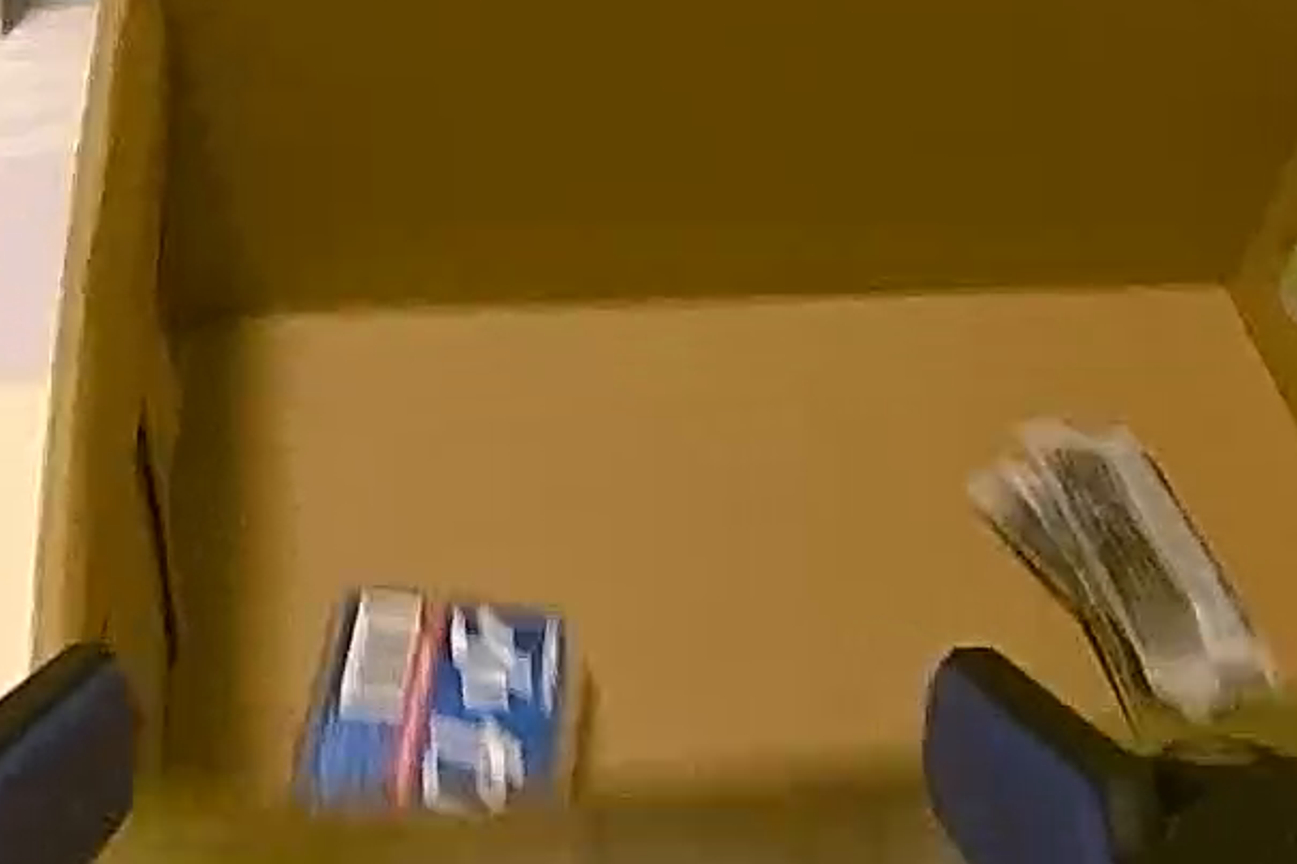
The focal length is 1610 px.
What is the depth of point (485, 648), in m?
0.328
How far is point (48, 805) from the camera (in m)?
0.116
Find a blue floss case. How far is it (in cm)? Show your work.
Pixel: (446, 697)
Edge pixels: (315, 697), (575, 721)
Apparent size = √((575 − 315)² + (721 − 697)²) = 261 px
Real size ≈ 5.3 cm
Distance from the camera = focal length × real size ÷ apparent size = 1610 × 5.3 ÷ 261 = 32.7 cm
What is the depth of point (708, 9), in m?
0.377
